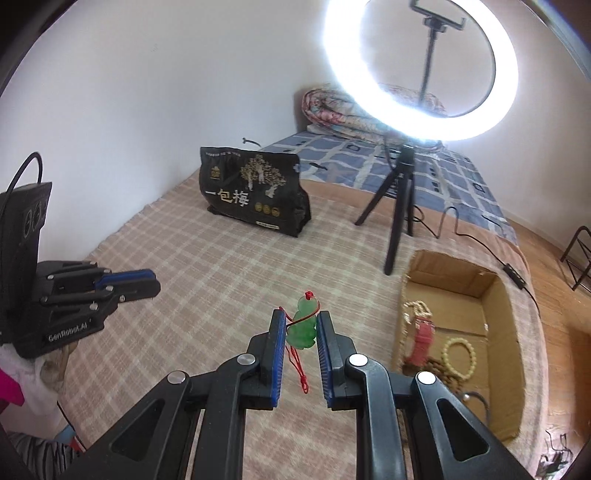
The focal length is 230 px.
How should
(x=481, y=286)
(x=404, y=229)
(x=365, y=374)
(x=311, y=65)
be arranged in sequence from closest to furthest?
1. (x=365, y=374)
2. (x=481, y=286)
3. (x=404, y=229)
4. (x=311, y=65)

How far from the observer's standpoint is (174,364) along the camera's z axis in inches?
9.19

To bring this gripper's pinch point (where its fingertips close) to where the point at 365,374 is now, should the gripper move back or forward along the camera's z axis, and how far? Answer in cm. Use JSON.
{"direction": "back", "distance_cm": 5.9}

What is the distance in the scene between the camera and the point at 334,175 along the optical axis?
0.637 metres

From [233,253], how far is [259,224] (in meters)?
0.080

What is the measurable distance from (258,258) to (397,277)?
0.753 feet

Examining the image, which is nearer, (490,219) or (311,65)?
(490,219)

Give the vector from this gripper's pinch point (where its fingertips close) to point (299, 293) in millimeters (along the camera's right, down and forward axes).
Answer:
(2, 15, 189)

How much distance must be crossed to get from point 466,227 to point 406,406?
1.799 feet

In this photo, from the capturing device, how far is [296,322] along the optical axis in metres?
0.124

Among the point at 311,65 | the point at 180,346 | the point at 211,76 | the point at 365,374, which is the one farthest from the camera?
the point at 311,65

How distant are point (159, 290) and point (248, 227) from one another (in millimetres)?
277

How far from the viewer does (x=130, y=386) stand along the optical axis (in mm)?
201

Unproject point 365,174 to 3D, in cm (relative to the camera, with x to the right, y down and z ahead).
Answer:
(21.7, -26.0, 66.9)

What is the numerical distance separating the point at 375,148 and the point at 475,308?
867 millimetres

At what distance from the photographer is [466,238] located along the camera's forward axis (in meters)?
0.411

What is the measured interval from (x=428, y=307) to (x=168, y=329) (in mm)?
371

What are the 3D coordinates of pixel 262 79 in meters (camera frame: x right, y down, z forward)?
(-0.141, -0.714, 0.702)

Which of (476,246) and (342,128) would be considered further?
(342,128)

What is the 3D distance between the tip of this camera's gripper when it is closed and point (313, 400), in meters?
0.144

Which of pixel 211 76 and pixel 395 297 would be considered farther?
pixel 211 76

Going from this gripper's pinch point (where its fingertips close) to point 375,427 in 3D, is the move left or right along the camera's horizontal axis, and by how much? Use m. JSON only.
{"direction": "right", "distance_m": 0.021}

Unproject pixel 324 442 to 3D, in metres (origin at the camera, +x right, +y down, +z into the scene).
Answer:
(0.028, 0.190, 0.173)

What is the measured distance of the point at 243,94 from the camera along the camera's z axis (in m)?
0.666

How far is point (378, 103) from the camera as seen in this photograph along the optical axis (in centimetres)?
23.0

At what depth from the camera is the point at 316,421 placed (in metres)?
0.191

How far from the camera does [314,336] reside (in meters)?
0.122
